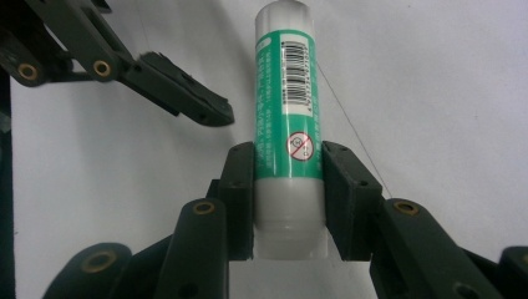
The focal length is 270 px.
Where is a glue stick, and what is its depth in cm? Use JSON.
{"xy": [290, 229], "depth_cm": 7.1}
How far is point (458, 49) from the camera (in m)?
0.139
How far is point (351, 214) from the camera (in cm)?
6.9
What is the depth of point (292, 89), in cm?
8.1
